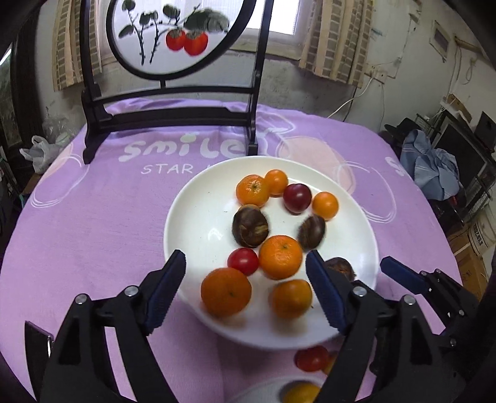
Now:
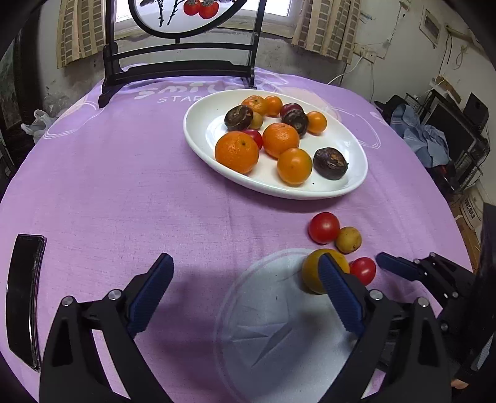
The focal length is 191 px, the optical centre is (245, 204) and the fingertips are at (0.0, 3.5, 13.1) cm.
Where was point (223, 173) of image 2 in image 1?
[212, 328]
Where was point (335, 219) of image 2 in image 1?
[325, 355]
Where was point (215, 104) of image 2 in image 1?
[206, 186]
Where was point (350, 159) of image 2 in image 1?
[359, 265]
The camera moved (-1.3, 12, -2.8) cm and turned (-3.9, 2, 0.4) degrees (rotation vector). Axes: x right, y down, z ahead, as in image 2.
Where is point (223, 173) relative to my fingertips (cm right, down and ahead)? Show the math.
Same point in image 1: (212, 328)
Lens distortion: too large to triangulate
Depth by eye ≈ 16.7 cm
Right of the camera = (x - centre x) * depth / focal length = (223 - 245) * 16.7 / 191 = -1.9 cm
Down from the camera = (y - centre y) * depth / focal length = (173 - 204) * 16.7 / 191 = -2.7 cm
Offset = (right, down, depth) - fingertips = (-1.9, -2.7, 16.7) - (0.0, 3.5, 13.1) = (-1.9, -6.2, 3.6) cm
Would the fingertips close on that exact spot? no
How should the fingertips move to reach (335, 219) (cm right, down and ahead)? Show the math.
Same point in image 1: (325, 355)
Lens distortion: too large to triangulate
Depth by eye ≈ 16.6 cm
Right of the camera ≈ 8.6 cm
Down from the camera ≈ 1.4 cm
Offset = (right, down, depth) - fingertips = (8.6, 1.4, 16.6) - (0.0, 3.5, 13.1) = (8.6, -2.1, 3.5) cm
Would the fingertips close on that exact spot? no
